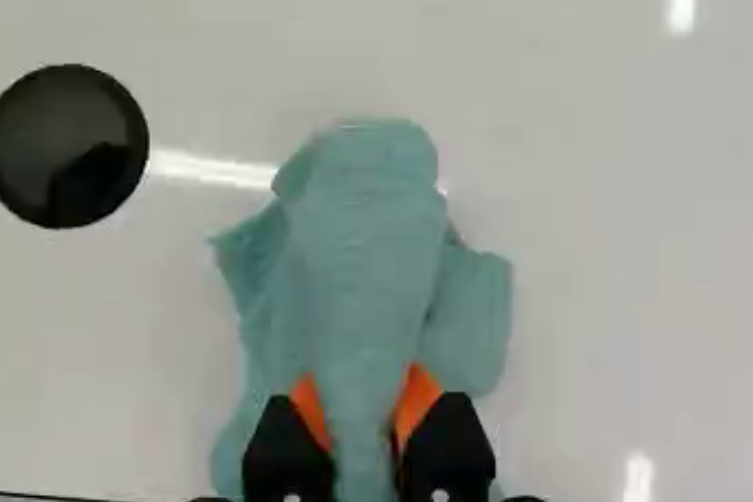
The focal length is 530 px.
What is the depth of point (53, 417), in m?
0.274
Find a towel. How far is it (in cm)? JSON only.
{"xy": [373, 258], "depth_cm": 15.0}
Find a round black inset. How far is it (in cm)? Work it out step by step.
Position in the image: (62, 148)
Edges: (66, 64), (66, 227)
Size in pixels = 227 - 64 = 163 px
Actual size: about 8.9 cm
Distance from the camera = focal length * actual size / size in pixels = 530 * 8.9 / 163 = 28.9 cm
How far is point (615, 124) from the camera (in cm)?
28.2
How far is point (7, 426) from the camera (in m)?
0.274
